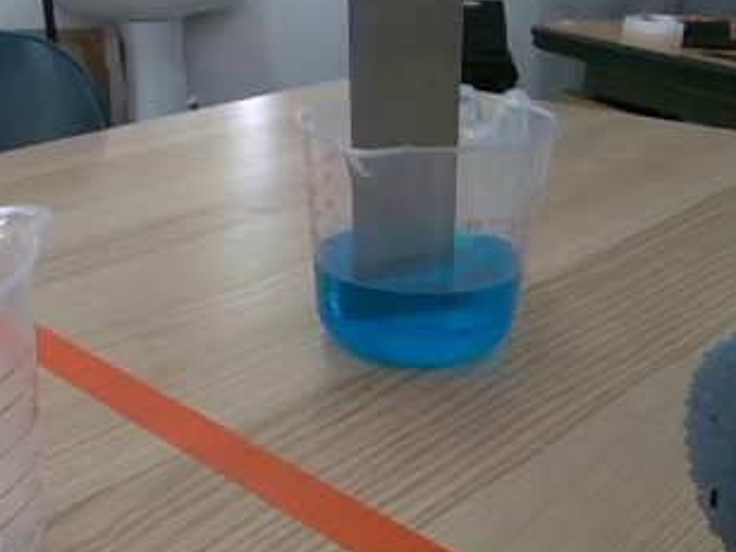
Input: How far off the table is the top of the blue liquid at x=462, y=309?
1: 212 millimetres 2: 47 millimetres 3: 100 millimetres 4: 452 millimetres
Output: 2
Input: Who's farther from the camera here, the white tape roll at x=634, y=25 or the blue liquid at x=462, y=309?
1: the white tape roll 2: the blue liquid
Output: 1
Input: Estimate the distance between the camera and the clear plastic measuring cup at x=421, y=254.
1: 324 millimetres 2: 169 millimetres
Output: 1
